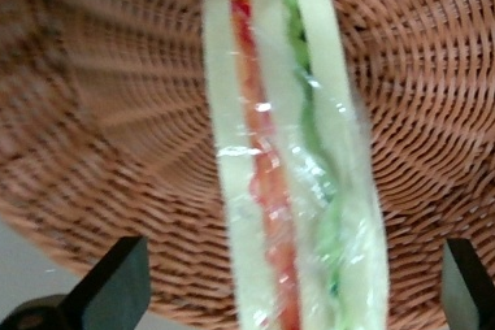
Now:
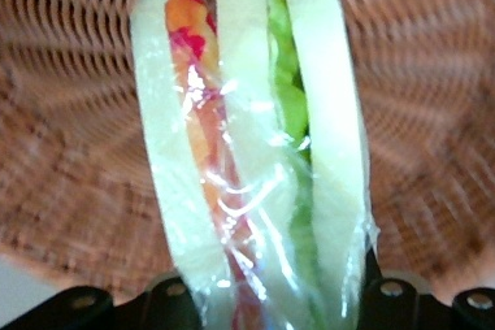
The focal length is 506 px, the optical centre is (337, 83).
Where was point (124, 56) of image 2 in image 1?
[184, 78]
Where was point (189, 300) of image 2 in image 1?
on the gripper
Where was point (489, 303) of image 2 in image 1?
on the gripper
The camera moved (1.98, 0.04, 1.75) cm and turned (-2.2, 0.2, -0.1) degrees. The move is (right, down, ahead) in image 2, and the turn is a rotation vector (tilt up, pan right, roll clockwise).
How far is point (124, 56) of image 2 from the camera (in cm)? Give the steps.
In image 1: (184, 78)
Lens distortion: small
With the camera's turn undone = (184, 78) rotated by (2.2, -0.2, 0.1) degrees = (182, 58)
Parallax in x = 182 − 124 = 58 px
Pixels from centre = 182 − 337 = -155 px
Depth = (focal length × move right − pixels from centre × move ahead) ÷ parallax = (506 × 1.98 − (-155) × 1.75) ÷ 58 = (1001.88 − (-271.25)) ÷ 58 = 1273.13 ÷ 58 = 22.0 cm
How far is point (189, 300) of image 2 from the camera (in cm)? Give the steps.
In image 1: it moves with the camera, so can't triangulate
Depth ≈ 11.1 cm
